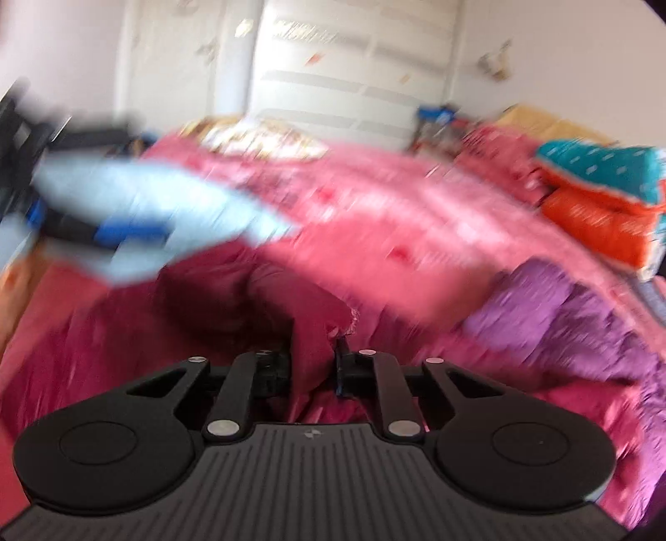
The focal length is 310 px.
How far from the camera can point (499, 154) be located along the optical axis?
3.963 ft

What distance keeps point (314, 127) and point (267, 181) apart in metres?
1.649

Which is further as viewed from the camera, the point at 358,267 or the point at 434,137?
the point at 434,137

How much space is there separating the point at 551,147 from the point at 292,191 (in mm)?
1086

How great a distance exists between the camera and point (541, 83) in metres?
1.309

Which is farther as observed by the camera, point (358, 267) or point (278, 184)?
point (278, 184)

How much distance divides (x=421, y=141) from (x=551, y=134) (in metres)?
1.035

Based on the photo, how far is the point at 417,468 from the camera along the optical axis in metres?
0.046

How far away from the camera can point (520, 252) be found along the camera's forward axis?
0.634 metres

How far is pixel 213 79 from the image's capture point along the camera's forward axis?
5.932 feet

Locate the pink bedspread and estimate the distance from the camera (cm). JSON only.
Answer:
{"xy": [416, 233], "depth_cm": 59.3}

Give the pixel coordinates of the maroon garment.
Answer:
(234, 315)

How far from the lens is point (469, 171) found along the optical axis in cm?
140.4

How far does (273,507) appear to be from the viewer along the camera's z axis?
0.038 m

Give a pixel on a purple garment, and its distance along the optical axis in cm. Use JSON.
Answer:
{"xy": [562, 315], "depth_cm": 33.1}

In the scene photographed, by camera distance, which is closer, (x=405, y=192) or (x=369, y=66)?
(x=405, y=192)

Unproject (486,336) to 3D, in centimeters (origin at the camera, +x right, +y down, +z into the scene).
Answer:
(17.1, 7.4, 28.8)

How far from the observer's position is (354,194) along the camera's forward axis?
27.70 inches

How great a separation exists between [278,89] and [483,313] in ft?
6.772

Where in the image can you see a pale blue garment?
[145, 217]

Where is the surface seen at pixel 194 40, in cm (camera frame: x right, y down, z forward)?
(-92.9, -160.9, 159.6)
